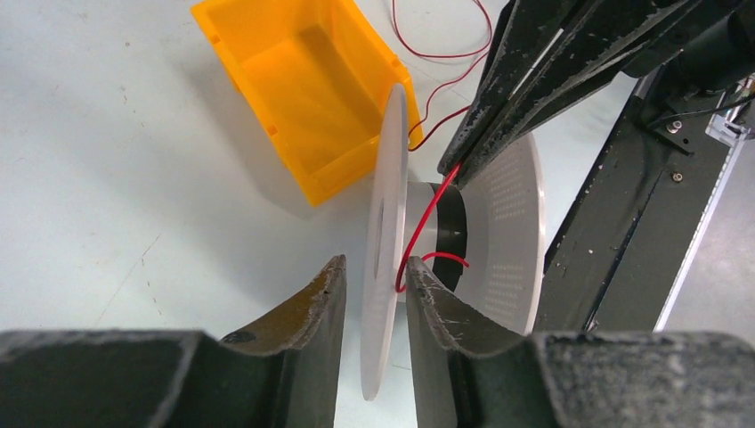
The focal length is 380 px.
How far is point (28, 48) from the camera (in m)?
0.36
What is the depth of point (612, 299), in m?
0.37
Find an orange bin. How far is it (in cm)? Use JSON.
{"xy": [312, 66], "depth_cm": 38.2}
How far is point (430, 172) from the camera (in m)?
0.38
